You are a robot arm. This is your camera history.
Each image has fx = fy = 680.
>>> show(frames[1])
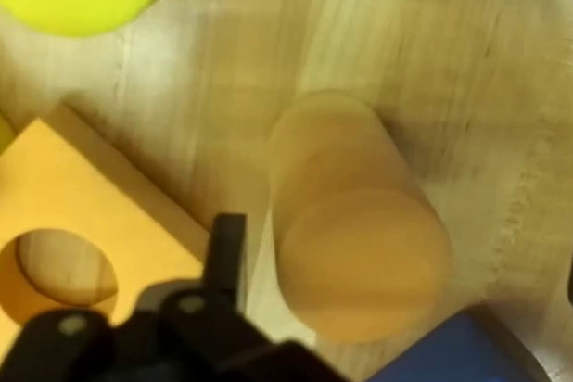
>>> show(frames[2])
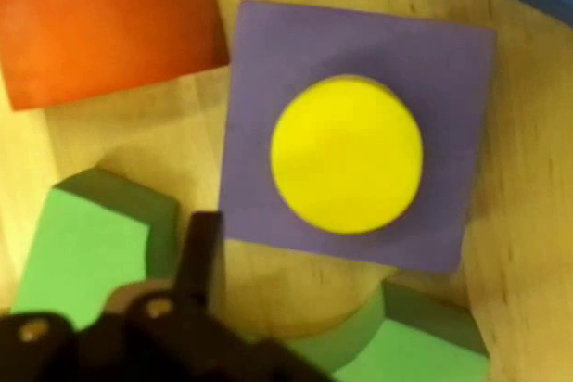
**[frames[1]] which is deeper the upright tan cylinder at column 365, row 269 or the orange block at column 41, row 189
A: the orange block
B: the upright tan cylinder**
A: the orange block

